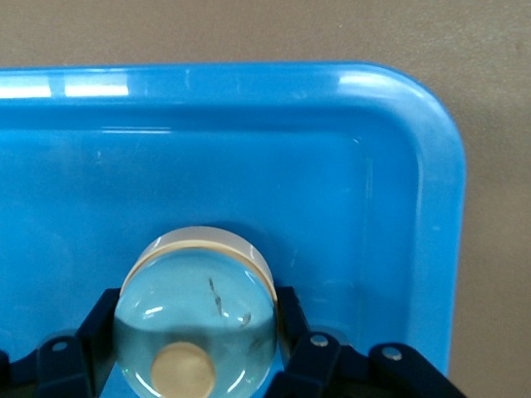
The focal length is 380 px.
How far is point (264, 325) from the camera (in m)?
0.12
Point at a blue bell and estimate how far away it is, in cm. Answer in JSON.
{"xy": [198, 318], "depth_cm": 11.8}
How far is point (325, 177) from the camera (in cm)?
15.2
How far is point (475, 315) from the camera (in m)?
0.15
